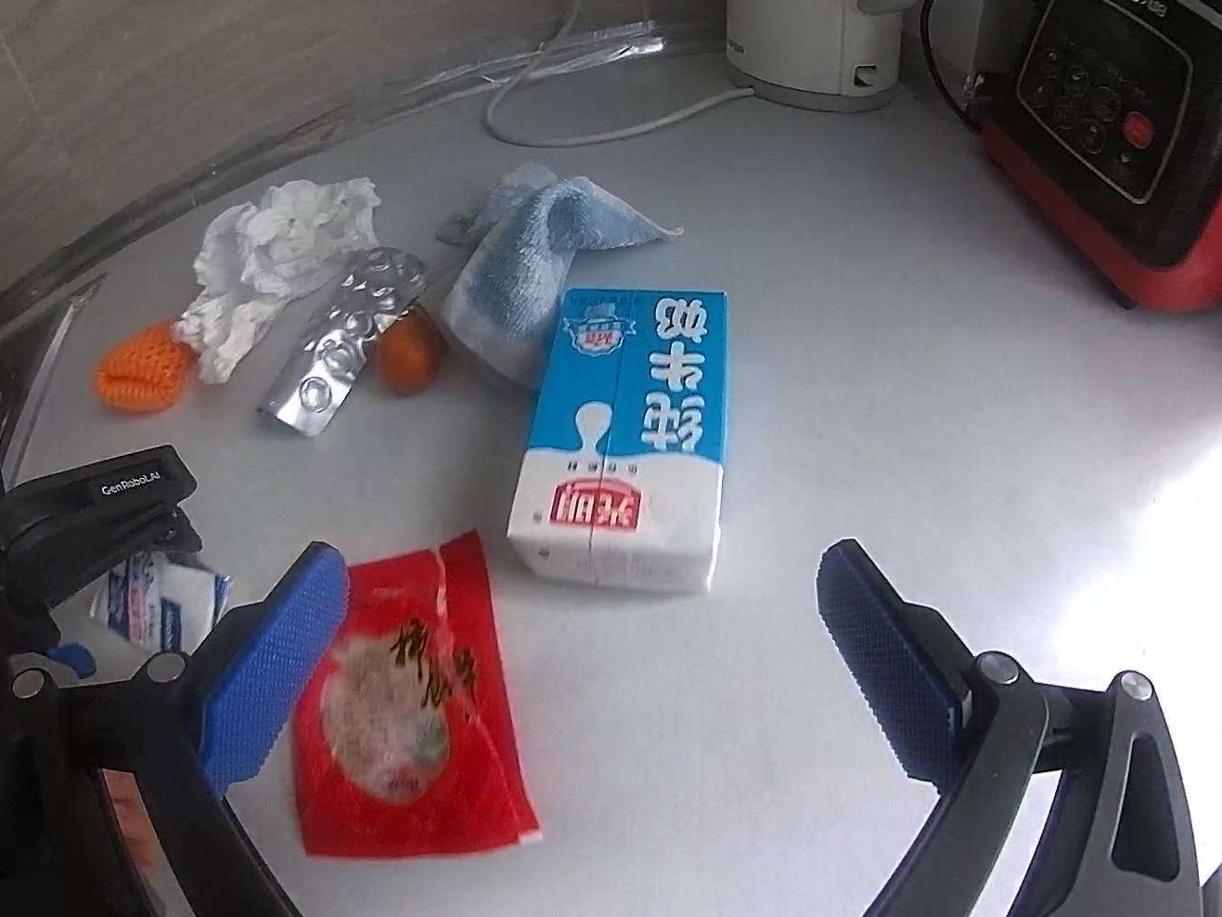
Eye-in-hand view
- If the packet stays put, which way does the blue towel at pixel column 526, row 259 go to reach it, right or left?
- Left
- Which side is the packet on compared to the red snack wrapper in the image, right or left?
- Left
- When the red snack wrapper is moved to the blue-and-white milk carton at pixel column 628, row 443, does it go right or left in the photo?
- Right
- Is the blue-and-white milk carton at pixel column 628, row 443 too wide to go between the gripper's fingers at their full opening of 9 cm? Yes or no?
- No
